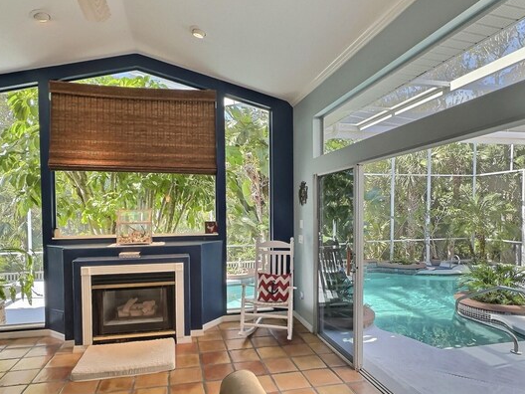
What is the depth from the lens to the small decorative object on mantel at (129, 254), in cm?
362.6
